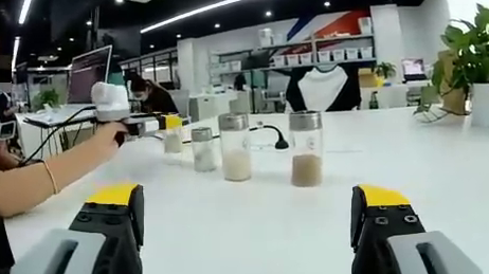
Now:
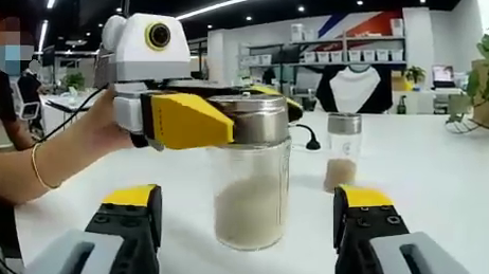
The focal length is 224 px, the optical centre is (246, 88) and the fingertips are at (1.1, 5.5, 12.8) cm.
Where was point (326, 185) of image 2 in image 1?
[293, 180]
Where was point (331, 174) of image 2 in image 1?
[297, 169]
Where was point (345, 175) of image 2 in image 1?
[311, 169]
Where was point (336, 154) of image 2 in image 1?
[300, 151]
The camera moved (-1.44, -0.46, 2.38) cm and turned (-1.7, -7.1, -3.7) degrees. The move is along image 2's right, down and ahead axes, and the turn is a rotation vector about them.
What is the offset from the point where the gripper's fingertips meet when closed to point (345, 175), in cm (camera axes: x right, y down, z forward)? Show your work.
Same point in image 1: (311, 169)
Lens distortion: too large to triangulate
Depth ≈ 29.8 cm
Right of the camera ≈ 15.0 cm
Down from the camera ≈ 13.1 cm
From the fingertips = (right, down, depth) − fingertips = (15.0, 13.1, 29.8) − (1.1, 5.5, 12.8) = (13.9, 7.6, 17.0) cm
Is that point where the fingertips would close? no
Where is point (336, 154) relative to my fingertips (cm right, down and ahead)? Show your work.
Same point in image 1: (300, 151)
Lens distortion: too large to triangulate
Depth ≈ 30.7 cm
Right of the camera ≈ 13.4 cm
Down from the camera ≈ 10.0 cm
From the fingertips = (right, down, depth) − fingertips = (13.4, 10.0, 30.7) − (1.1, 5.5, 12.8) = (12.3, 4.5, 17.9) cm
Is that point where the fingertips would close? no
